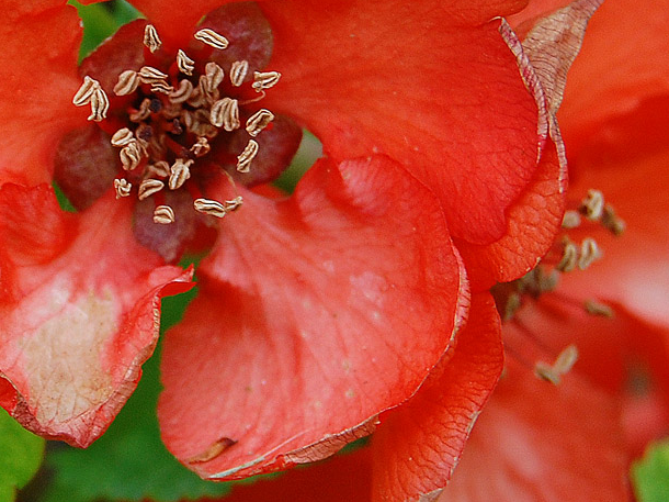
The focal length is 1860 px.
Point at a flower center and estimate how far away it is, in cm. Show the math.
Location: (181, 122)
Edges: (113, 181), (249, 63)
Span in pixels = sqrt((249 - 113)^2 + (181 - 63)^2) = 180 px
Real span: about 1.1 cm
Depth = focal length * real span / span in pixels = 1860 * 1.1 / 180 = 11.4 cm
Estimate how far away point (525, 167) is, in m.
0.095
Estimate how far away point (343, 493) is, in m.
0.130
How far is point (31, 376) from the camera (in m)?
0.096
